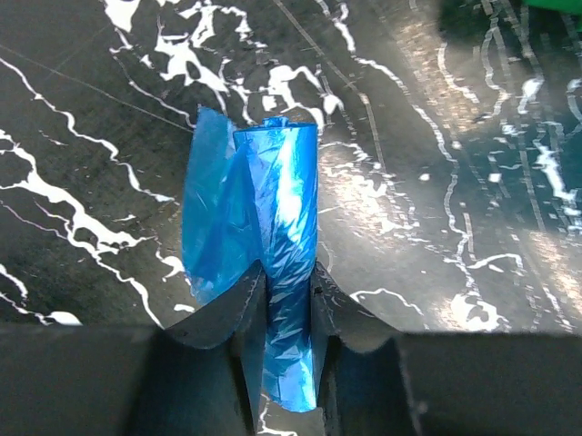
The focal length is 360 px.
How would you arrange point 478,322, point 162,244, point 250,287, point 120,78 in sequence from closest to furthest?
point 250,287 < point 120,78 < point 162,244 < point 478,322

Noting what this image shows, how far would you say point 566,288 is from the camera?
0.260 meters

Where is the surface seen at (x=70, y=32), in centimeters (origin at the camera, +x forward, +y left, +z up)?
(16.7, 10.5, 9.0)

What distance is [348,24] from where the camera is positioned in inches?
7.33

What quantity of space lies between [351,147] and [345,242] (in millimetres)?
58

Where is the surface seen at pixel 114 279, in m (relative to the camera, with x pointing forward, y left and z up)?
(0.202, 0.102, -0.033)

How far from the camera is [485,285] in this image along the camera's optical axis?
0.247 metres

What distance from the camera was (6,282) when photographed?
19.3 centimetres

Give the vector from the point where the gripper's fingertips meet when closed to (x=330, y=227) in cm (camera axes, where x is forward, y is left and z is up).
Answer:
(6.6, -2.5, 1.6)

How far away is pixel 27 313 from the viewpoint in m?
0.199

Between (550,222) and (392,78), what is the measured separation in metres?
0.153

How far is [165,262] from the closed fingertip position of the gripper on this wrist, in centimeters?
9.0

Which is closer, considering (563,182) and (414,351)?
(414,351)

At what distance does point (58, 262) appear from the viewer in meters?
0.195

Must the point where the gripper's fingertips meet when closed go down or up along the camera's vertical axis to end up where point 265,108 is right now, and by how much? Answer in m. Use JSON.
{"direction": "up", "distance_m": 0.080}

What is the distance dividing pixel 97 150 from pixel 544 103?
262mm

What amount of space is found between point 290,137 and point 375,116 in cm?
11.0

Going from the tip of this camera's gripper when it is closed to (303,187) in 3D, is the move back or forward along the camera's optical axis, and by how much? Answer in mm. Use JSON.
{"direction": "back", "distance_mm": 35}

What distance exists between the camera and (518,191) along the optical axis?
231 millimetres

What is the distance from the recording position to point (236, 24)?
178mm

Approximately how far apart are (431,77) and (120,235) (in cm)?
19.7

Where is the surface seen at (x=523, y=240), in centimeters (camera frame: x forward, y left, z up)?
(24.2, -15.9, -1.3)

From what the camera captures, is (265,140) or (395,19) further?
(395,19)

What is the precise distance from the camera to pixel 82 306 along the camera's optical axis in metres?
0.204

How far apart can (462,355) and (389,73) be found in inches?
7.63

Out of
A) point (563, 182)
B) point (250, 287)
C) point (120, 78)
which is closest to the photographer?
point (250, 287)

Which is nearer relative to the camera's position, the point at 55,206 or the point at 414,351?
the point at 414,351
